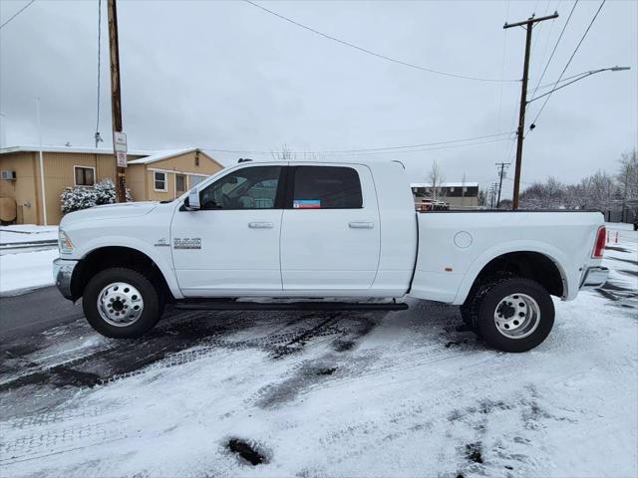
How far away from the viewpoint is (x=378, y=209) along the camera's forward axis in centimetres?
402

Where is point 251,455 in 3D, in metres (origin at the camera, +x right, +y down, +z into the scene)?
(-0.44, 1.42, 2.40)

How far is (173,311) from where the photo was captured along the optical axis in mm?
5406

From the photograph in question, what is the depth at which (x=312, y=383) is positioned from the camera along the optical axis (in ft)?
10.8

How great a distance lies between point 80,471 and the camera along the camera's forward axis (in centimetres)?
229

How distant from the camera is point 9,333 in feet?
14.8

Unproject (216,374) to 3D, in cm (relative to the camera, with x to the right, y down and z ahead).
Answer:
(-96, 127, 344)

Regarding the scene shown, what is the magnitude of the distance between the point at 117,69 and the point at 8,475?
9.41 metres

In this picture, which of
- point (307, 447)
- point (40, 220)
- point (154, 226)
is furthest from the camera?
point (40, 220)

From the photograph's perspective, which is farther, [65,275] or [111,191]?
[111,191]

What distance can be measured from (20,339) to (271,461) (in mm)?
3795

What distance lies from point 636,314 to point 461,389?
4.10 meters

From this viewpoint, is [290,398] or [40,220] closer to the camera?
[290,398]

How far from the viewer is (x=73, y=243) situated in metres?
4.03

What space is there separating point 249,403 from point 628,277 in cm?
932

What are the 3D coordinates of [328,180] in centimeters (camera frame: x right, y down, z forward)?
(11, -66, 416)

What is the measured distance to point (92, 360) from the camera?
375 cm

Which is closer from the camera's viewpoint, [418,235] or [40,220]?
[418,235]

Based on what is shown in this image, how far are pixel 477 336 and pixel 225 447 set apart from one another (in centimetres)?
321

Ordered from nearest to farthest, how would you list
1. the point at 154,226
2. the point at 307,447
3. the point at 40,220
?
the point at 307,447, the point at 154,226, the point at 40,220

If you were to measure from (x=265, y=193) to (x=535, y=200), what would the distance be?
89429 mm

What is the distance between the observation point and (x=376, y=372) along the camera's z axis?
3498 mm

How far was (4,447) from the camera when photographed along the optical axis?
247 centimetres
